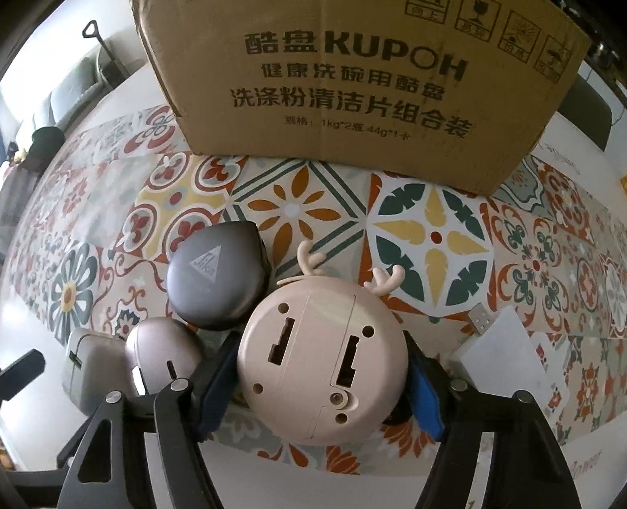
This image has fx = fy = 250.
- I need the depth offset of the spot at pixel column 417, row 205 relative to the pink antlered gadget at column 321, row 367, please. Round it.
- 7 cm
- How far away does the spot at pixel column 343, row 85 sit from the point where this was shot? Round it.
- 10 cm
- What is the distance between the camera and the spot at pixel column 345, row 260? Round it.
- 13 cm
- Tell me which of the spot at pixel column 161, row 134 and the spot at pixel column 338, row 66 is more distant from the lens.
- The spot at pixel column 161, row 134
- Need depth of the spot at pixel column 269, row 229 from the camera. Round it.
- 14 cm
